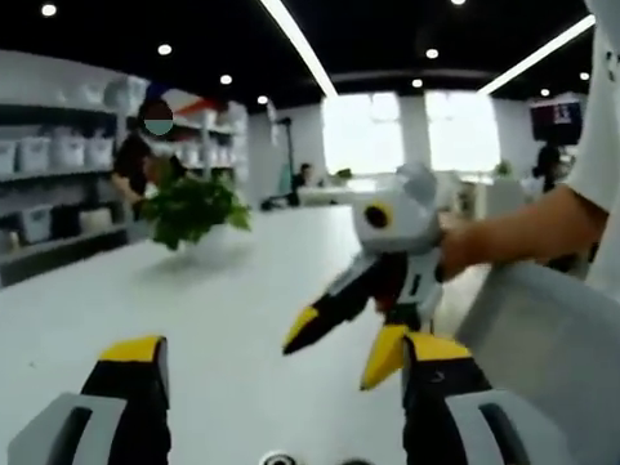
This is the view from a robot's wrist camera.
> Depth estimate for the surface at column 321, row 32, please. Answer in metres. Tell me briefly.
Looking through the camera, the surface at column 321, row 32 is about 3.02 m away.
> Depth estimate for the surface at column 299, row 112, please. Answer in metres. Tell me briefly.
Looking through the camera, the surface at column 299, row 112 is about 5.11 m away.
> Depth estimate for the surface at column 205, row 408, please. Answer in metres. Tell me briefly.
Looking through the camera, the surface at column 205, row 408 is about 0.27 m away.
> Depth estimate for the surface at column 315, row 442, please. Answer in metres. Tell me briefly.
Looking through the camera, the surface at column 315, row 442 is about 0.23 m away.
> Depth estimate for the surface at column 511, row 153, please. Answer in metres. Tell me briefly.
Looking through the camera, the surface at column 511, row 153 is about 4.28 m away.
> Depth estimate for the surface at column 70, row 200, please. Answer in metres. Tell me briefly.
Looking through the camera, the surface at column 70, row 200 is about 1.85 m away.
